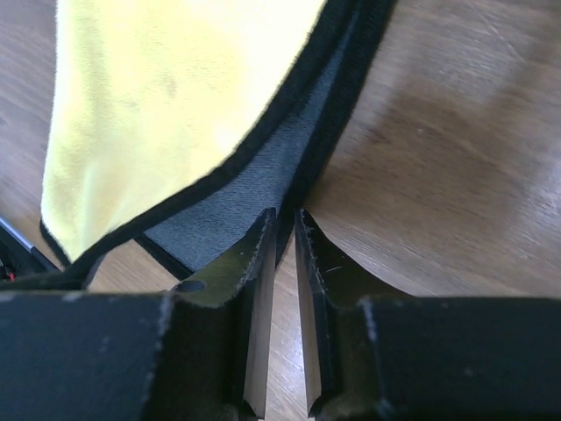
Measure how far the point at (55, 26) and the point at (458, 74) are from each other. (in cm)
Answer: 26.9
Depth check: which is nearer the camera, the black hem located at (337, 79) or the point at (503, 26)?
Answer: point at (503, 26)
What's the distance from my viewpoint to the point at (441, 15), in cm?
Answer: 11.6
